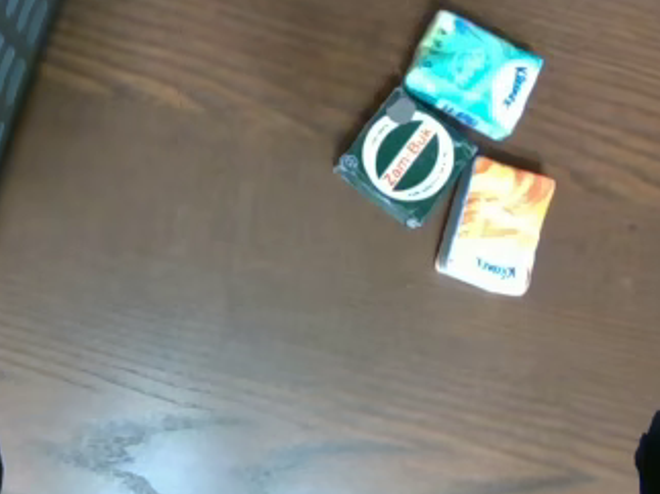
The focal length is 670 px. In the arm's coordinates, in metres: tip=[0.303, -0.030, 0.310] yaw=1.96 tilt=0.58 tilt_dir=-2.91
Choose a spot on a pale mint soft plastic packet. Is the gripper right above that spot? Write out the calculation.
Pale mint soft plastic packet: pixel (475, 74)
Spot straight below the gripper: (258, 326)
Error right in the image ≈ 0.127 m
Error up in the image ≈ 0.153 m
Image right, in the arm's axes = (cos(yaw), sin(yaw)) = (cos(1.96), sin(1.96)) = (-0.379, 0.925)
Image up, in the arm's axes = (-sin(yaw), cos(yaw)) = (-0.925, -0.379)
Move = error right × image right + error up × image up = 0.127 × (-0.379, 0.925) + 0.153 × (-0.925, -0.379) = (-0.190, 0.059) m
New position = tip + move = (0.303, -0.030) + (-0.190, 0.059) = (0.113, 0.029) m
Distance to move = √((-0.190)² + 0.059²) = 0.199 m
Lined up (within 0.02 m)? 0.199 ≥ 0.02, so no
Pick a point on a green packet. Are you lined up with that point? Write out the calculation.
Green packet: pixel (405, 160)
Spot straight below the gripper: (258, 326)
Error right in the image ≈ 0.087 m
Error up in the image ≈ 0.101 m
Image right, in the arm's axes = (cos(yaw), sin(yaw)) = (cos(1.96), sin(1.96)) = (-0.379, 0.925)
Image up, in the arm's axes = (-sin(yaw), cos(yaw)) = (-0.925, -0.379)
Move = error right × image right + error up × image up = 0.087 × (-0.379, 0.925) + 0.101 × (-0.925, -0.379) = (-0.126, 0.042) m
New position = tip + move = (0.303, -0.030) + (-0.126, 0.042) = (0.177, 0.012) m
Distance to move = √((-0.126)² + 0.042²) = 0.133 m
Lined up (within 0.02 m)? 0.133 ≥ 0.02, so no
